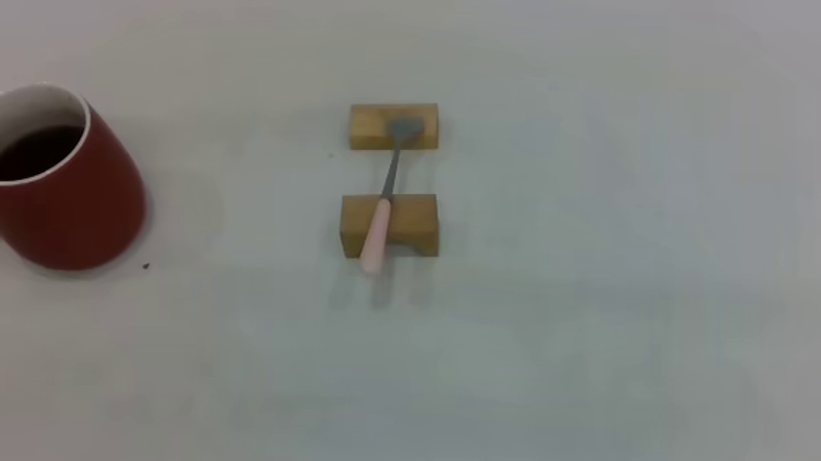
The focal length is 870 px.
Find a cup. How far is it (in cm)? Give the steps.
Location: (66, 186)
Edges: (73, 94), (73, 270)
Apparent size = 270 - 94 = 176 px
Physical size ≈ 10.6 cm
Depth = focal length · physical size / apparent size = 870 · 10.6 / 176 = 52.4 cm
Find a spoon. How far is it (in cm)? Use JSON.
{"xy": [381, 200], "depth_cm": 54.7}
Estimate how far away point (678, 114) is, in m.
0.613
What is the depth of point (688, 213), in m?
0.574
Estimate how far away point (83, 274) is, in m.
0.556
